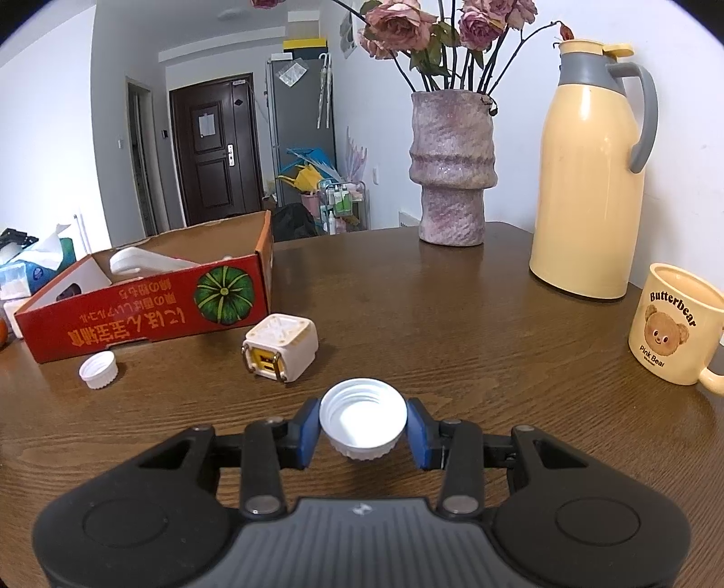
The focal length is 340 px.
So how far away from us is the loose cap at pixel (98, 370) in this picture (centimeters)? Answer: 23.2
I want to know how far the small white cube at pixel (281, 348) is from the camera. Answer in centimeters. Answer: 22.3
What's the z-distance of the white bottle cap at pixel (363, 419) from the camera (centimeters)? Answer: 12.5
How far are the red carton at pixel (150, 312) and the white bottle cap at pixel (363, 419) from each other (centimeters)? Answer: 26.2
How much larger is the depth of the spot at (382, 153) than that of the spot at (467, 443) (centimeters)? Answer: 148.4
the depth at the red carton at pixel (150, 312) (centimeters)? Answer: 27.9
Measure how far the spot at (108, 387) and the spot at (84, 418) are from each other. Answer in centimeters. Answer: 4.1
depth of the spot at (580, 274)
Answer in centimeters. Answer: 32.4
